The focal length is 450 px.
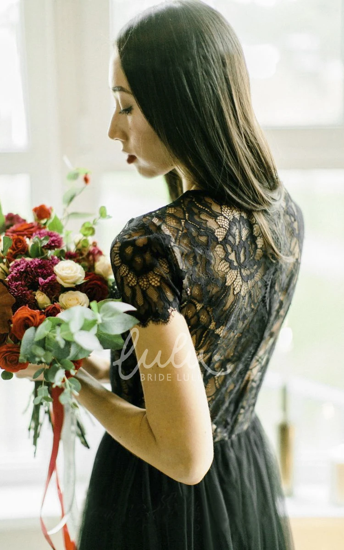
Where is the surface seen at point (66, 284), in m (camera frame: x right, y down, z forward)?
(-0.18, 0.02, 0.79)

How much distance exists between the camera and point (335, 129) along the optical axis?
4.33 feet

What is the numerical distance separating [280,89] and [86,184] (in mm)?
675

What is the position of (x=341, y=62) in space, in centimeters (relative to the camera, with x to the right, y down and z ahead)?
(49, -61, 130)

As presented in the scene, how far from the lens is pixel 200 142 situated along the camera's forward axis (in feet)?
2.35

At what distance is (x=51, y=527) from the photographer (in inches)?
55.7

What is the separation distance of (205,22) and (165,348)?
51cm

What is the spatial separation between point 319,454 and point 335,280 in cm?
61

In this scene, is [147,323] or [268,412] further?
[268,412]

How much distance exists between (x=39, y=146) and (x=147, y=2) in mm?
498

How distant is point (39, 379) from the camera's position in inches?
33.4

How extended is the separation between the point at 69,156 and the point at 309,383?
106cm

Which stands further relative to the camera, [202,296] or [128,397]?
[128,397]

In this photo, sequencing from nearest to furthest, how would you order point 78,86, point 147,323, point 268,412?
point 147,323 → point 78,86 → point 268,412

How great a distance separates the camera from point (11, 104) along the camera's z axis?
1291mm

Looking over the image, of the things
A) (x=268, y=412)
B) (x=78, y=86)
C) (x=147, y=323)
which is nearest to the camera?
(x=147, y=323)

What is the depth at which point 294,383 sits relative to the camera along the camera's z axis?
150 cm

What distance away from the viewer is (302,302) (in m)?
1.46

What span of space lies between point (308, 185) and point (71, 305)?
3.01ft

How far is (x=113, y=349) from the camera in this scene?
25.6 inches

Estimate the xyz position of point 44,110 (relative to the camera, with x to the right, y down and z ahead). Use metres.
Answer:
(-0.36, -0.47, 1.28)

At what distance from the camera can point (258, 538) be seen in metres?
0.90
